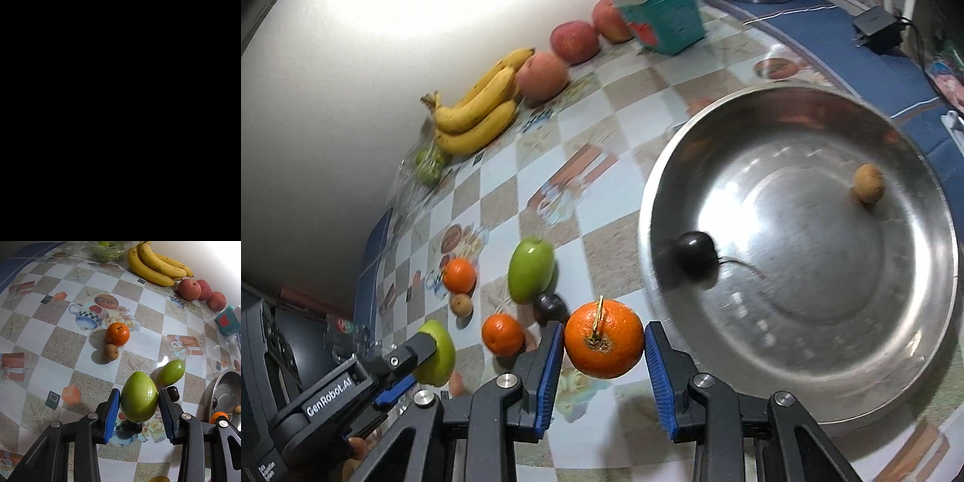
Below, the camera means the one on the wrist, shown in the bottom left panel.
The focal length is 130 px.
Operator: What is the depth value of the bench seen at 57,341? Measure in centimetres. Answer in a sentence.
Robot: The range from the camera to the bench seen at 57,341 is 18.3 centimetres.
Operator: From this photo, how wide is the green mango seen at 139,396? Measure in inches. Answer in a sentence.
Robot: The green mango seen at 139,396 is approximately 1.4 inches in width.
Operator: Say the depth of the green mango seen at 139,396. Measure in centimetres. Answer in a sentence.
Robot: The distance between the lens and the green mango seen at 139,396 is 10.6 centimetres.
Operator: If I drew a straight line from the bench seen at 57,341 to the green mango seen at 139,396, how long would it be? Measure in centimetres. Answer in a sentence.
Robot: The vector from the bench seen at 57,341 to the green mango seen at 139,396 has a length of 16.9 centimetres.
